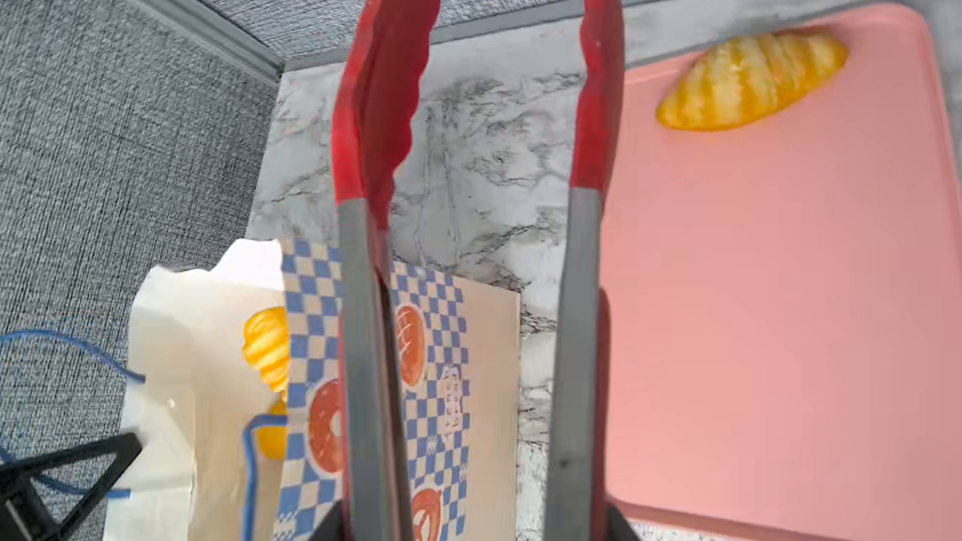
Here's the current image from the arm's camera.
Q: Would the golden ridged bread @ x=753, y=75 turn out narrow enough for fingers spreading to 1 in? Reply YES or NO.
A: NO.
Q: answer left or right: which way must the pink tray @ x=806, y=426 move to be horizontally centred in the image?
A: Left.
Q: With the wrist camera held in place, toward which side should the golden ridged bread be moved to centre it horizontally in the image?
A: Left.
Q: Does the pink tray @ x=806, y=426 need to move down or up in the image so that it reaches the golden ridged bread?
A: Up.
